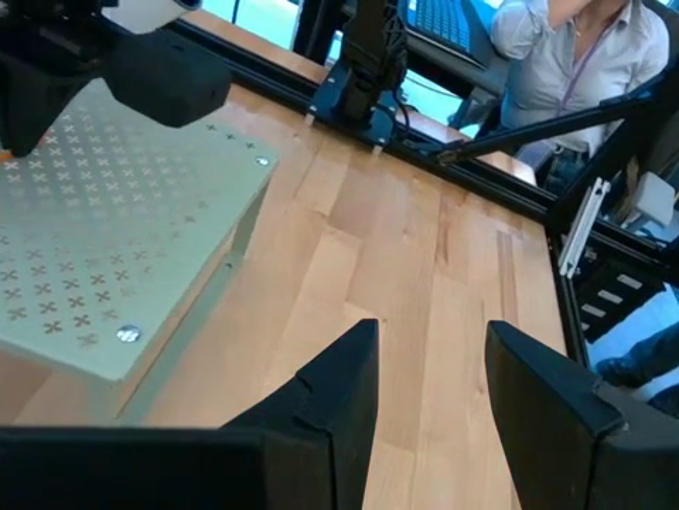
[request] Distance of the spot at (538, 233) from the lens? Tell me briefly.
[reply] The depth at the spot at (538, 233) is 0.70 meters.
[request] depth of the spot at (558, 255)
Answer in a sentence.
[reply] The camera sees the spot at (558, 255) at a depth of 0.68 meters.
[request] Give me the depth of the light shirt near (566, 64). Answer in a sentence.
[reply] In camera coordinates, the light shirt near (566, 64) has a depth of 1.04 meters.
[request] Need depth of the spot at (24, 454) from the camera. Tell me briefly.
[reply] The depth at the spot at (24, 454) is 0.04 meters.
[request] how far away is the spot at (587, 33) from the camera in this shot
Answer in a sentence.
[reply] Along the camera's viewing axis, the spot at (587, 33) is 1.01 meters out.
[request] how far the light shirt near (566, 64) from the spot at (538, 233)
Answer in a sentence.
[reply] A straight line from the light shirt near (566, 64) to the spot at (538, 233) would be 0.58 meters long.
